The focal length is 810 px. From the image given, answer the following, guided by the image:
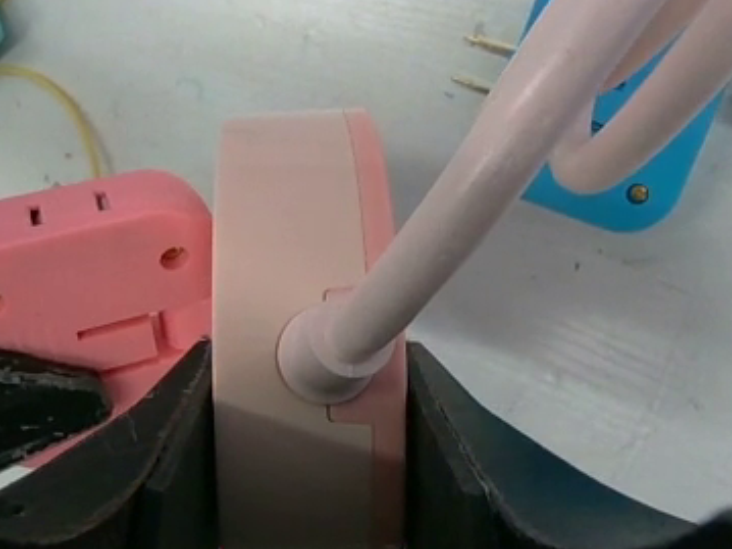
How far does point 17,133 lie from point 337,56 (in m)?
0.149

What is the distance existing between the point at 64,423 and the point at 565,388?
0.516 ft

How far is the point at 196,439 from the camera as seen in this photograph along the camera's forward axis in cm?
10.5

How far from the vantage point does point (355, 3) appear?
260mm

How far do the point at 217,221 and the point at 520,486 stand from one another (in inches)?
2.45

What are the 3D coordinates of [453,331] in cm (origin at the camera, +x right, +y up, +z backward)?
(2.9, -1.9, -26.7)

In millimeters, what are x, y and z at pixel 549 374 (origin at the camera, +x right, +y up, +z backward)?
(58, -32, -258)

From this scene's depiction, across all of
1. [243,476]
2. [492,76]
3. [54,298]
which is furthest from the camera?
[492,76]

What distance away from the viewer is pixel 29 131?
1.058ft

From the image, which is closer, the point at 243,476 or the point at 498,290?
the point at 243,476

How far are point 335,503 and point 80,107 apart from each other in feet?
0.796

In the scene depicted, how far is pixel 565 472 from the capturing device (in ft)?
0.290

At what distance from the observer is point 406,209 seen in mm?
266

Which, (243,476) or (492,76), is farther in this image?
(492,76)

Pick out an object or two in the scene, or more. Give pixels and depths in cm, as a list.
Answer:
- plug [72,262]: 14.9 cm
- socket [296,476]: 11.6 cm

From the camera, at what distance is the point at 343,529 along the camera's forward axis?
0.119 metres

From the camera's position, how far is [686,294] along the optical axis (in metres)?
0.238

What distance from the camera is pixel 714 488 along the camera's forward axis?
245mm
